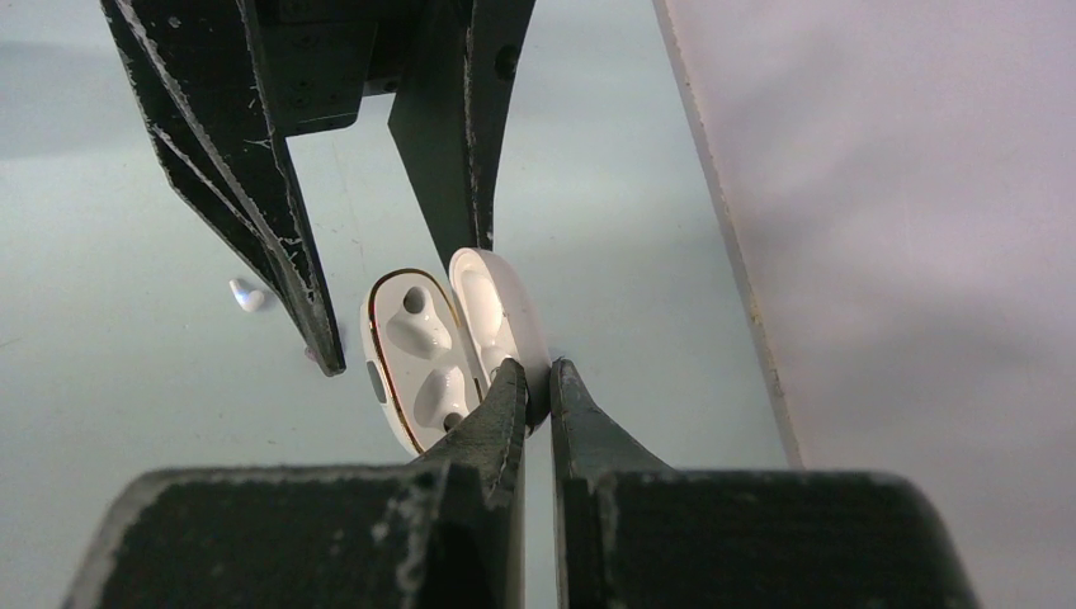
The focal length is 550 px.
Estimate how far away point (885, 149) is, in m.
0.47
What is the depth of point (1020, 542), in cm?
41.9
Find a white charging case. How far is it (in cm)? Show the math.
Position in the image: (438, 345)
Edge pixels: (370, 377), (535, 310)
Size in pixels = √((535 − 370)² + (377 − 310)²) = 178 px
Physical size ≈ 4.7 cm
Depth = focal length × physical size ÷ size in pixels = 550 × 4.7 ÷ 178 = 14.5 cm
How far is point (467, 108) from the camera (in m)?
0.14
